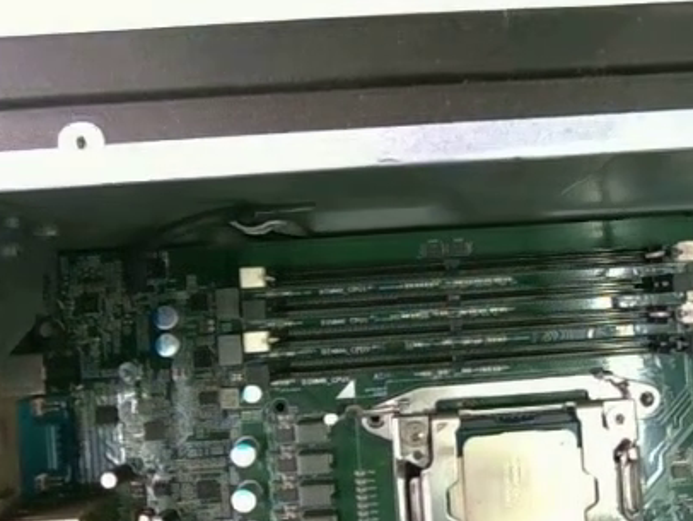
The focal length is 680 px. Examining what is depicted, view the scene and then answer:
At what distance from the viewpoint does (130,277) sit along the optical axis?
23.6 centimetres

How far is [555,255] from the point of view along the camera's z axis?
22.9 centimetres

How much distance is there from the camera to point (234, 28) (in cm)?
8.5

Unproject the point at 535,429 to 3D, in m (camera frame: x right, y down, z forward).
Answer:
(0.063, 0.056, 0.218)

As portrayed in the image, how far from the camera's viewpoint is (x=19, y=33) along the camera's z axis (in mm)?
85

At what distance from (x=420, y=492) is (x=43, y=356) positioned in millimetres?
126

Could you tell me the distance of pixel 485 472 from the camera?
21.8cm

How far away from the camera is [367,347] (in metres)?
0.230

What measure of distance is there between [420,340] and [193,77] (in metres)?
0.159

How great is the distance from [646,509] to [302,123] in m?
0.204

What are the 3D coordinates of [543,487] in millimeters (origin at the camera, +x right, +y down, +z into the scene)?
(66, 76, 216)

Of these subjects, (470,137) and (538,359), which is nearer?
(470,137)

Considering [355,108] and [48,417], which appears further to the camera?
[48,417]

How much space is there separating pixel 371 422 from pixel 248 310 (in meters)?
0.057

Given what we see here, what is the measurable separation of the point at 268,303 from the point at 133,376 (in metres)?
0.053

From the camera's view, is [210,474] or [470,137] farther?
[210,474]

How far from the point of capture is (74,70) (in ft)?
0.280

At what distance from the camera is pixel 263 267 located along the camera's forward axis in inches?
8.73

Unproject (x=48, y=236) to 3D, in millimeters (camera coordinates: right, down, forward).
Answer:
(-78, -6, 184)

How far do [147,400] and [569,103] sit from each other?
0.189 m

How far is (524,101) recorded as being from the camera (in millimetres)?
84
